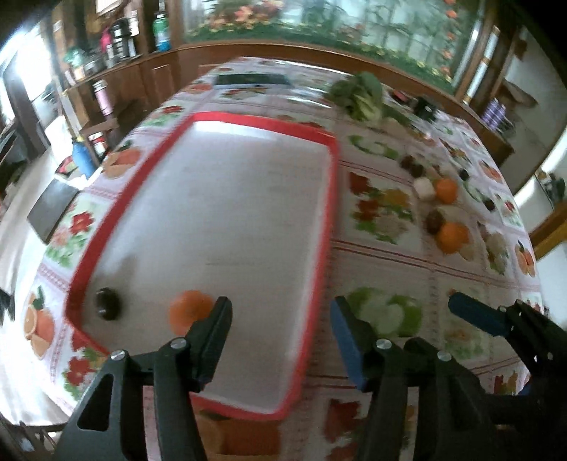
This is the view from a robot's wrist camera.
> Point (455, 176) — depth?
11.6 in
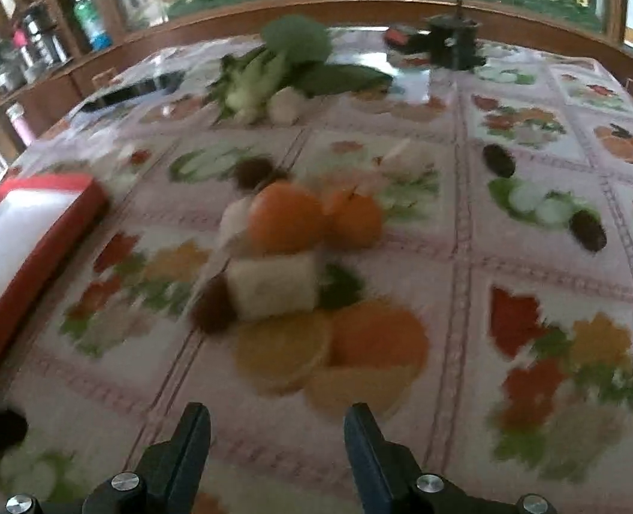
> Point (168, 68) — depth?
19.7 in
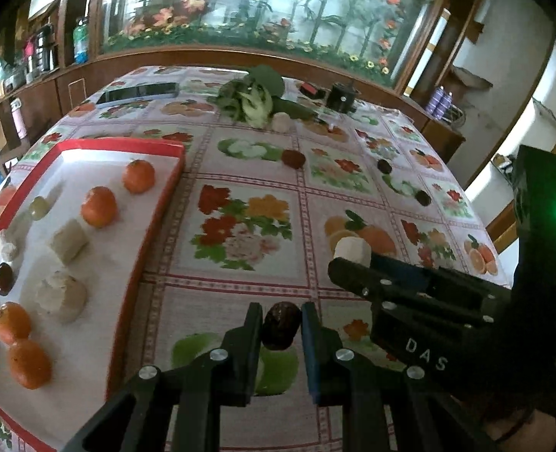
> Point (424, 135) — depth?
47.6 in
